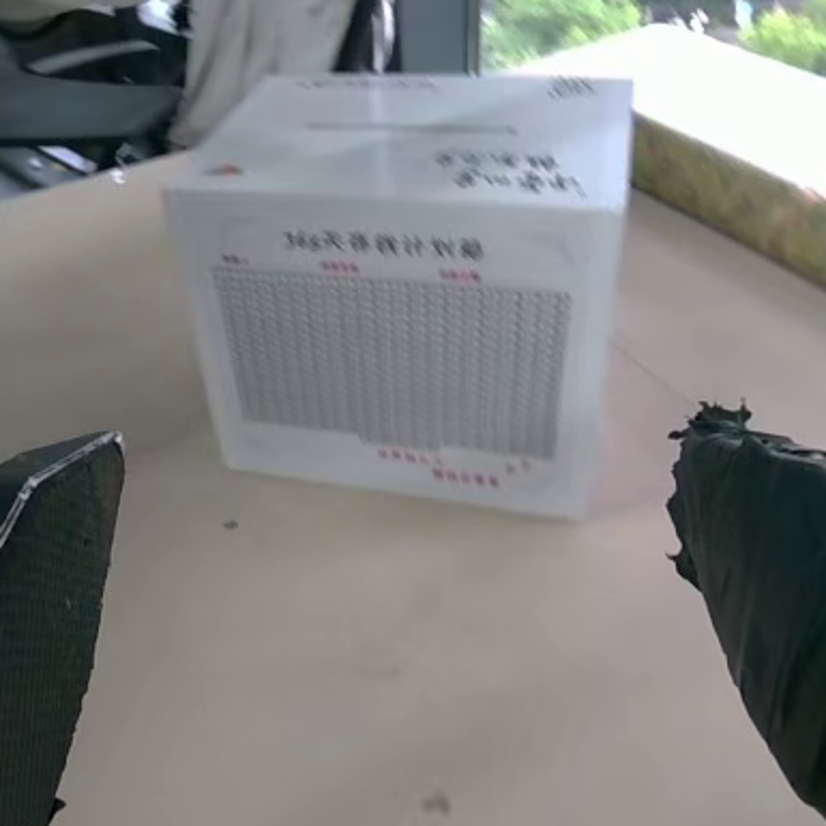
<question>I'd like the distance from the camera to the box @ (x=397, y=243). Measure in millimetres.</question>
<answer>Approximately 304 mm</answer>
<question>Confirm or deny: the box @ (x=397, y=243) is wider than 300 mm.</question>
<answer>No</answer>
